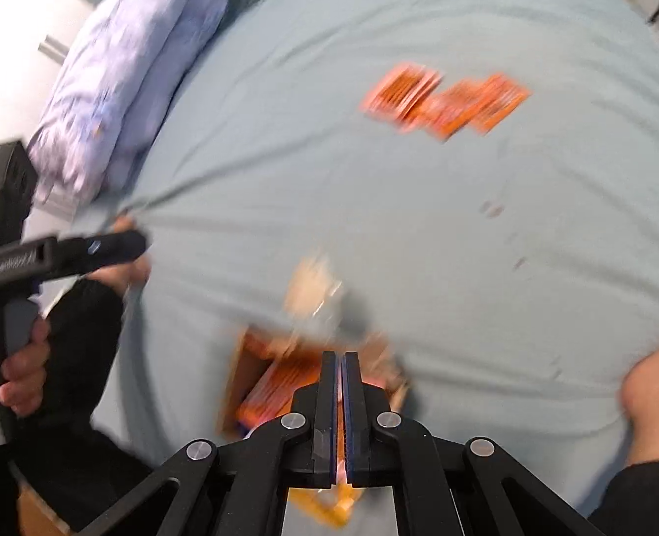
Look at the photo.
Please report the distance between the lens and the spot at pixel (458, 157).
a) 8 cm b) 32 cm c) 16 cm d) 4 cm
b
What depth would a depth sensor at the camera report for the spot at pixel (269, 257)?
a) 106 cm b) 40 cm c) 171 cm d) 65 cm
b
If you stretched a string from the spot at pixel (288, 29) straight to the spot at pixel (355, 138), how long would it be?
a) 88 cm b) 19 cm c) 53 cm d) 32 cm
c
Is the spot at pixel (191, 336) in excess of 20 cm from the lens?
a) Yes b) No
a
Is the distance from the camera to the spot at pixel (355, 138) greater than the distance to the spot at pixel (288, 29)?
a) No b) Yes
a
